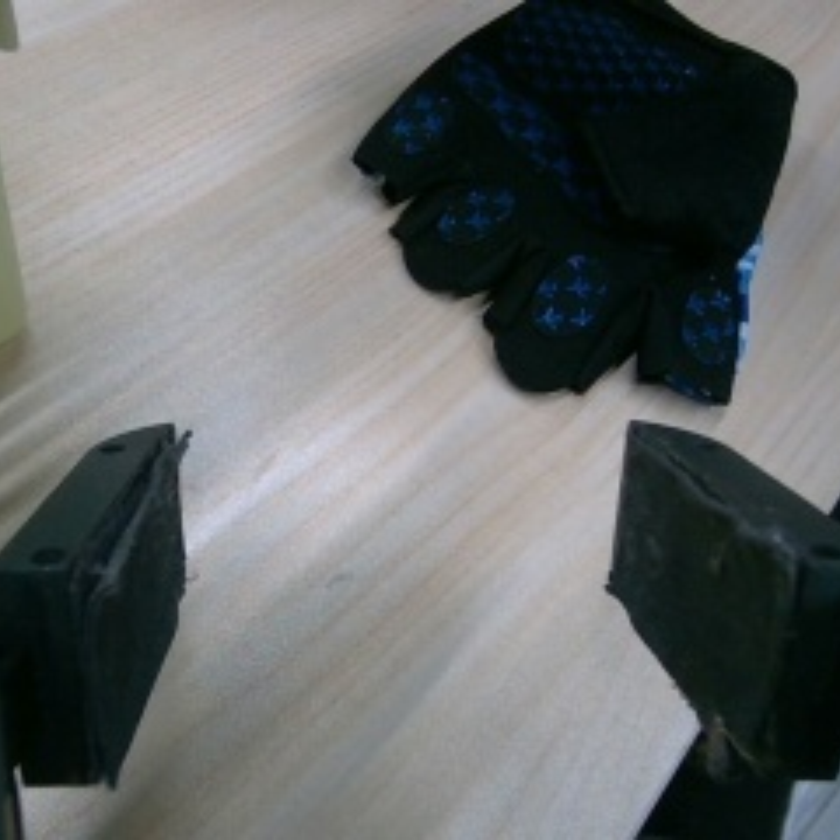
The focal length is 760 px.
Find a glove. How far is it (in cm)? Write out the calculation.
Location: (575, 148)
Edge pixels: (361, 143), (757, 232)
Apparent size = sqrt((757 - 361)^2 + (232 - 143)^2) = 406 px
Physical size ≈ 8.9 cm
Distance from the camera = focal length * physical size / apparent size = 760 * 8.9 / 406 = 16.7 cm
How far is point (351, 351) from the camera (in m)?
0.144
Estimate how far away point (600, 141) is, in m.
0.162
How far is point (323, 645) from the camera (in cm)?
11.7
